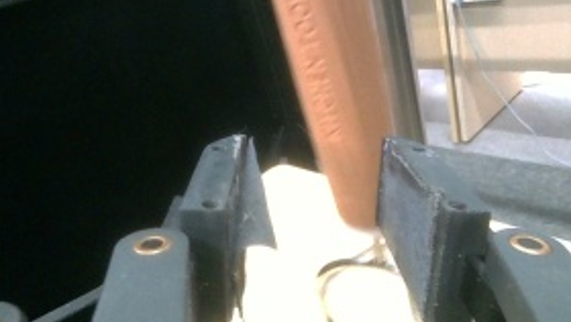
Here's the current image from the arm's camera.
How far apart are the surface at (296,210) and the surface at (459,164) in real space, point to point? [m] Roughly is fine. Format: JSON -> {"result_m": 1.2}
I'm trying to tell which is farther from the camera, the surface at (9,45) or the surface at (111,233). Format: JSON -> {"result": "surface at (111,233)"}
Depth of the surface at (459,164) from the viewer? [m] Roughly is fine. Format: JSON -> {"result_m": 1.6}
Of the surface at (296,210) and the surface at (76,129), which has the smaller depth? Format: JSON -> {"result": "surface at (296,210)"}
